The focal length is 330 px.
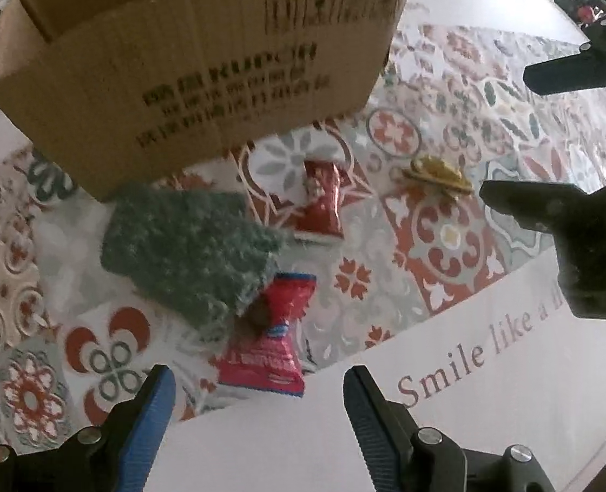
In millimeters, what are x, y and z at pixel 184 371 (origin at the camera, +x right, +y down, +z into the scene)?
(-81, 86, 207)

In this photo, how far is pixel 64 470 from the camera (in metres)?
0.048

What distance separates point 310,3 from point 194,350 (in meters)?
0.226

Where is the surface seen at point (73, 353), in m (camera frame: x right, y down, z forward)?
(-0.173, 0.078, 0.199)

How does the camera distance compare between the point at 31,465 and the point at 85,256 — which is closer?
the point at 31,465

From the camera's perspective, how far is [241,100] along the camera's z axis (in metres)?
0.196

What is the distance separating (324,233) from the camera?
233mm

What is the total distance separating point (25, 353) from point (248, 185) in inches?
9.20

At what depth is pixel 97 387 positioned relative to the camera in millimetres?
195

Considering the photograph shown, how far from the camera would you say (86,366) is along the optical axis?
7.80 inches

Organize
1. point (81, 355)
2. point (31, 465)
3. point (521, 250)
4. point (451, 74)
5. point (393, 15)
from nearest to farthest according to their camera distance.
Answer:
point (31, 465), point (393, 15), point (81, 355), point (521, 250), point (451, 74)

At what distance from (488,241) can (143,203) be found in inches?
10.94

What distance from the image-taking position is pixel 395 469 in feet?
0.214

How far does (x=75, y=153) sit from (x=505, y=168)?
358mm

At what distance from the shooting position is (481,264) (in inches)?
9.95

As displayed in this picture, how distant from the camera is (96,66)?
116 millimetres

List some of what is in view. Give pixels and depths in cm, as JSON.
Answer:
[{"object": "pink-red snack packet", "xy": [268, 347], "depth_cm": 19.3}, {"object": "brown cardboard box", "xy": [198, 77], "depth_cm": 15.9}, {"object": "small dark red packet", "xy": [322, 198], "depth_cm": 22.9}, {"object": "grey-green knitted cloth", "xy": [187, 250], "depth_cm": 20.2}]

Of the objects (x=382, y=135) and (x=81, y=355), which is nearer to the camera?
(x=81, y=355)
